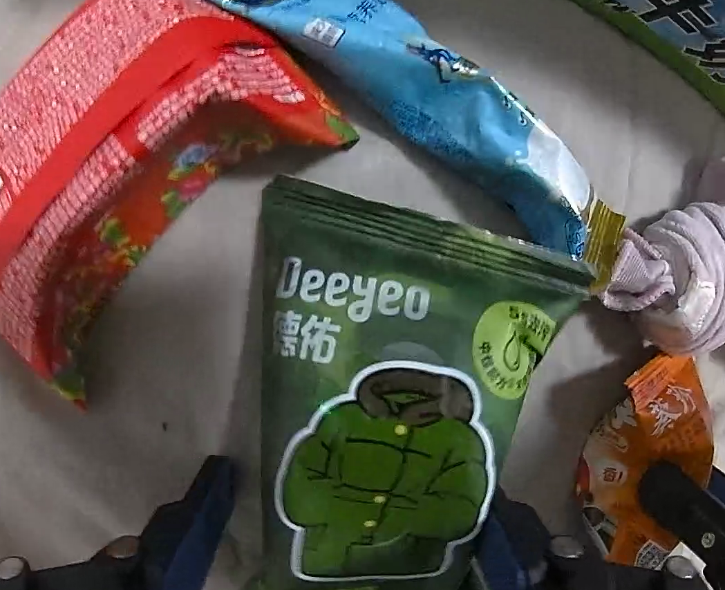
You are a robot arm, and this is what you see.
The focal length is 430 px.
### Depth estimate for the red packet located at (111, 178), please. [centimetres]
7.8 cm.

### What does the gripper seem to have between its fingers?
a green Deeyeo packet

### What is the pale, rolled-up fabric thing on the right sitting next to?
the end of the blue packet

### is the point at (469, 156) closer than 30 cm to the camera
Yes.

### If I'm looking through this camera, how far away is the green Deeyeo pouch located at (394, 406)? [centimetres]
8.5 cm.

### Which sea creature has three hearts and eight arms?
an octopus

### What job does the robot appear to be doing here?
picking up a packet

